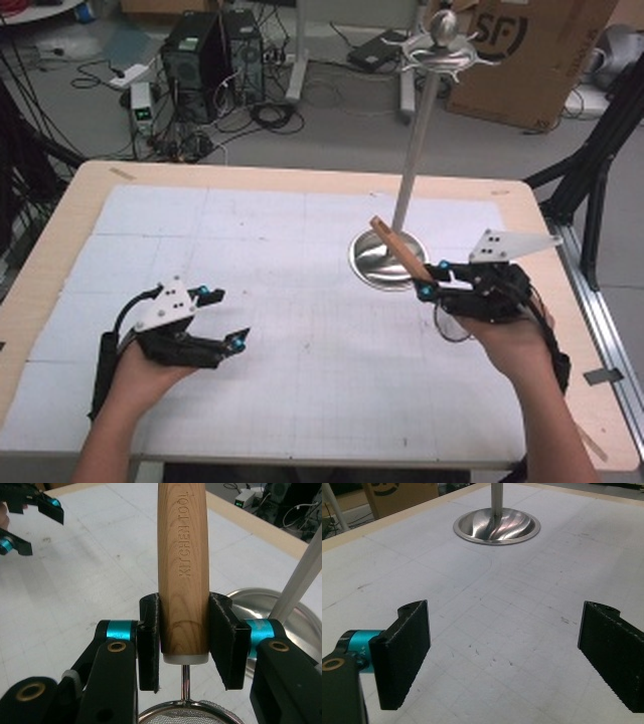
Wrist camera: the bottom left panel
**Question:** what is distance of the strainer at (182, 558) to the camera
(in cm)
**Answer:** 9.6

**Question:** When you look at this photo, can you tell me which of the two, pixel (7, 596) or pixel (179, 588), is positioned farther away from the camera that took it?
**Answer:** pixel (7, 596)

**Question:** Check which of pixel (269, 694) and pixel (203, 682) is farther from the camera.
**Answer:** pixel (203, 682)

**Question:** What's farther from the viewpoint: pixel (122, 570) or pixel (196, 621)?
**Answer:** pixel (122, 570)

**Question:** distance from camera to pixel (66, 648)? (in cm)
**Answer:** 27.3

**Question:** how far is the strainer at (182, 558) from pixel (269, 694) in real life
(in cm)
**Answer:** 6.1

